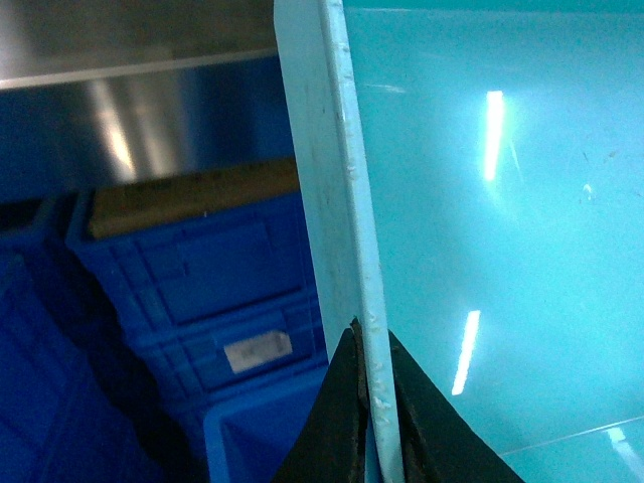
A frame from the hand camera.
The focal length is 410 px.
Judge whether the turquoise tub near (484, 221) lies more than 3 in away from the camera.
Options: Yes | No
Yes
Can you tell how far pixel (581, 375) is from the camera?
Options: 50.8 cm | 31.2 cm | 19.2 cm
19.2 cm
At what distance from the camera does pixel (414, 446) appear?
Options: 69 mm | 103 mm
69 mm
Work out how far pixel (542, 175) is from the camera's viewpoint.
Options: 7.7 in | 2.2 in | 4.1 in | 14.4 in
7.7 in
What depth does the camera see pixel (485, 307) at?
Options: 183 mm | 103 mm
183 mm
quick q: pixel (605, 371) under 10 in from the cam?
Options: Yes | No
Yes
